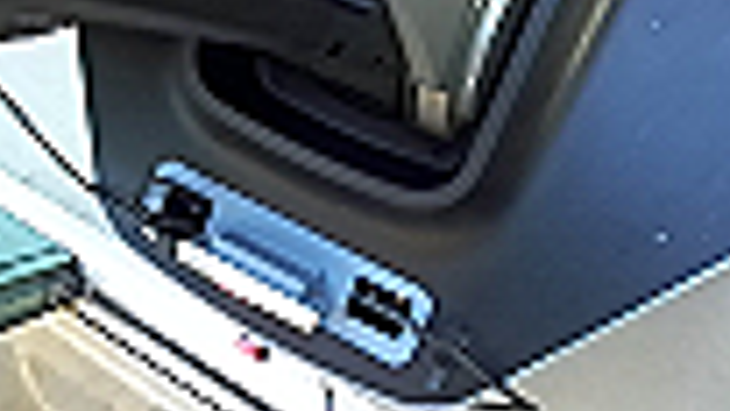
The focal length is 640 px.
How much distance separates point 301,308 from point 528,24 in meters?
0.21

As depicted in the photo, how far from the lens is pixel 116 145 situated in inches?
18.68

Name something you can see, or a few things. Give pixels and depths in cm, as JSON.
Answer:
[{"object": "pale threshold strip", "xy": [244, 386], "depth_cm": 86.5}]

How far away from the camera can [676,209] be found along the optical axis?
0.34 meters

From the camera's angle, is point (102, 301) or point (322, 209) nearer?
point (322, 209)

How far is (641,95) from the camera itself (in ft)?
1.11

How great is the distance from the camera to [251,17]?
0.643 feet

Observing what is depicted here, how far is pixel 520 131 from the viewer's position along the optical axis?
0.36m

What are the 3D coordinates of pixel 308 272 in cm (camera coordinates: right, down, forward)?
(-3.7, 4.4, 41.7)

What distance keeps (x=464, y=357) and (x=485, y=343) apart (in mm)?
16

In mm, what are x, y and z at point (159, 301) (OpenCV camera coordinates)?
(-292, 136, 918)

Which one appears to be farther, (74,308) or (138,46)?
(74,308)

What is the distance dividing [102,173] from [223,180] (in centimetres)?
10.9

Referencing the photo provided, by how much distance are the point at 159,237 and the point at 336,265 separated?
13.2 centimetres

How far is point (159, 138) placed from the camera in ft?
1.51

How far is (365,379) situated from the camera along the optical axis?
416 millimetres

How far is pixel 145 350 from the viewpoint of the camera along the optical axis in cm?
92.6
